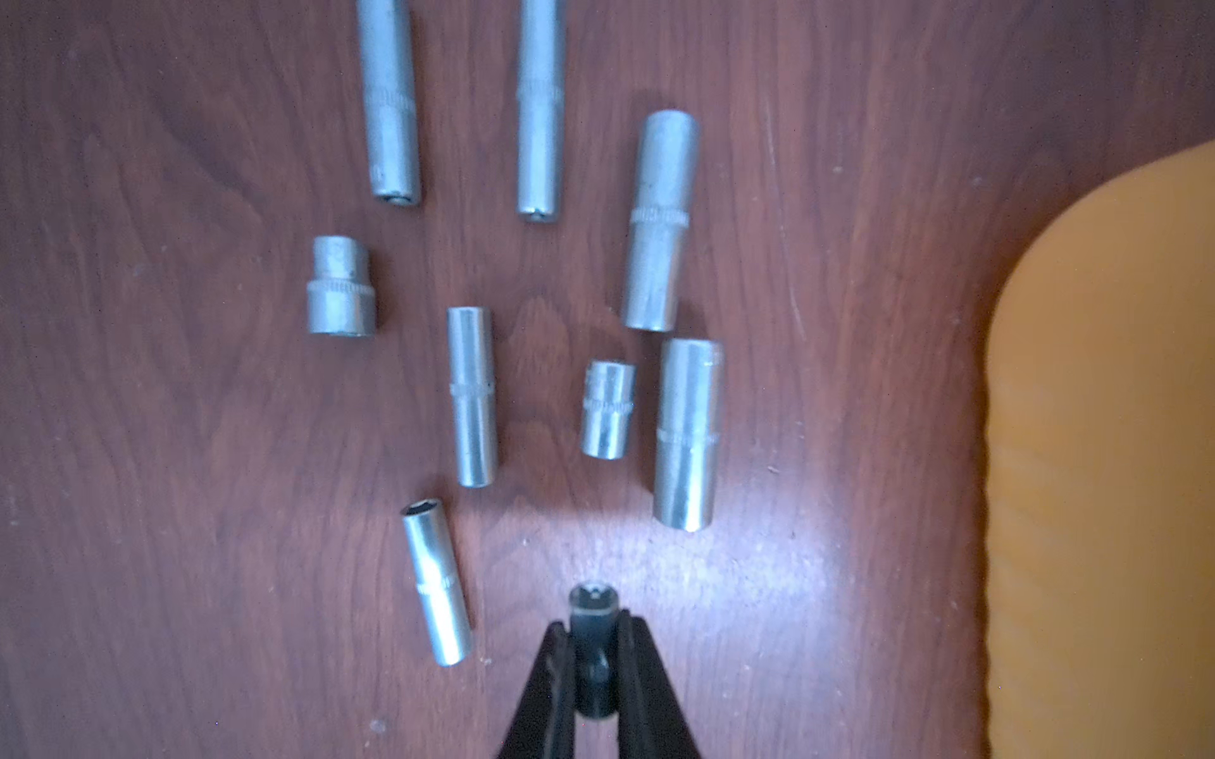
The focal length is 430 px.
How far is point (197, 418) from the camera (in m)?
0.13
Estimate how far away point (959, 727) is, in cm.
14.2
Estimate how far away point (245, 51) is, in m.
0.11
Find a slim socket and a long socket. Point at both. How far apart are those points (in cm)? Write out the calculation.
Slim socket: at (672, 133), depth ≈ 10.2 cm
Long socket: at (386, 45), depth ≈ 10.3 cm
Difference in the image plane ≈ 7.3 cm
Depth difference = 10.3 - 10.2 = 0.1 cm
Total distance = √(difference in the image plane² + depth difference²) = √(7.3² + 0.1²) = 7.3 cm
